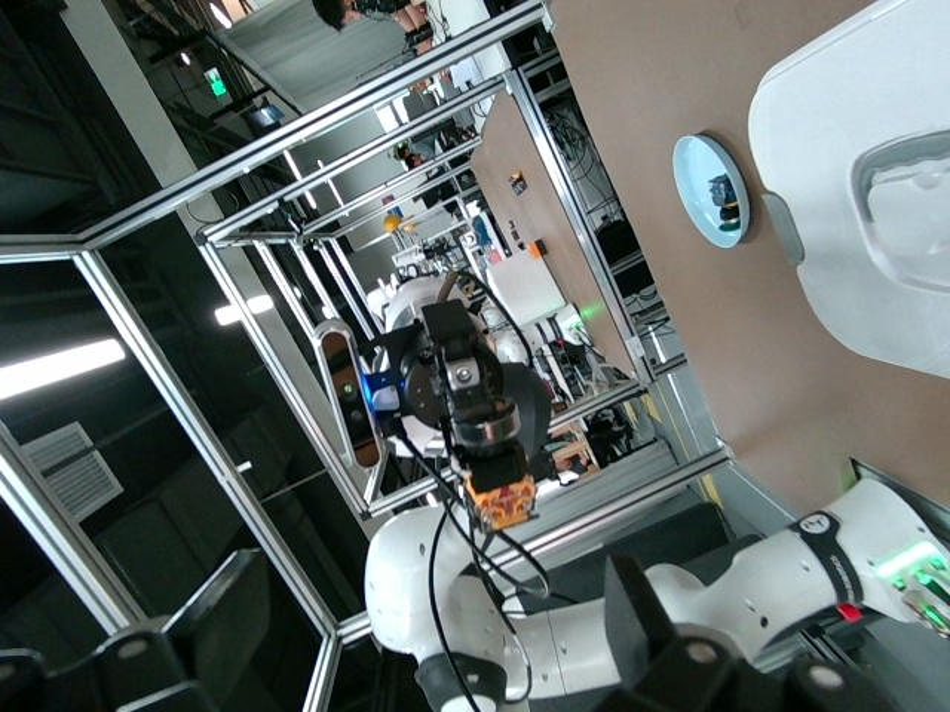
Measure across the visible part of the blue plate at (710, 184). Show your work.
Real size ≈ 17.9 cm
Edge pixels: (686, 137), (738, 242)
Size in pixels = sqrt((738 - 686)^2 + (242 - 137)^2) = 117 px
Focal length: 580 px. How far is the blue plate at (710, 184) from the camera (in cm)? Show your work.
Distance from the camera = focal length * real size / size in pixels = 580 * 17.9 / 117 = 88.7 cm
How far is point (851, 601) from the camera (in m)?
0.78
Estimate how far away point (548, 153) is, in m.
1.96
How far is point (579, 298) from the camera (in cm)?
254.9
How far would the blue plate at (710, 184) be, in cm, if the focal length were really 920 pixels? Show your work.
Distance from the camera = focal length * real size / size in pixels = 920 * 17.9 / 117 = 140.8 cm
